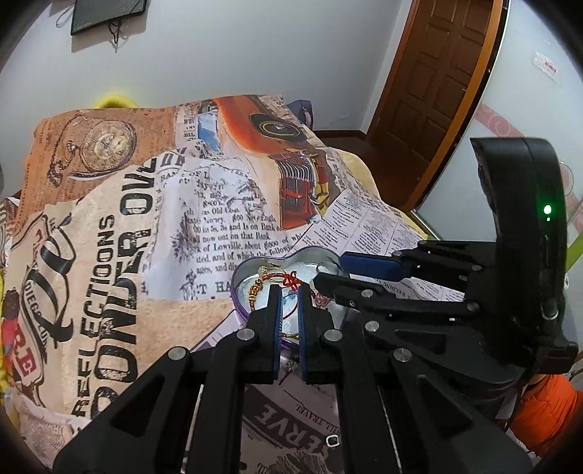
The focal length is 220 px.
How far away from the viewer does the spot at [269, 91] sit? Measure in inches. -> Depth: 49.0 inches.
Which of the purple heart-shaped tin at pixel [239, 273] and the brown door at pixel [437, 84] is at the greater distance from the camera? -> It would be the brown door.
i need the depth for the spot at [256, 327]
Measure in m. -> Approximately 0.084 metres.
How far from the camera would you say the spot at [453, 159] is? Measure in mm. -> It's 873 millimetres away.
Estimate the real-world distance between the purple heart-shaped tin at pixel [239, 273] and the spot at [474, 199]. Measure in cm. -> ~117.3 centimetres
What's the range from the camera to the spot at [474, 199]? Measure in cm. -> I'd say 83.4 centimetres.
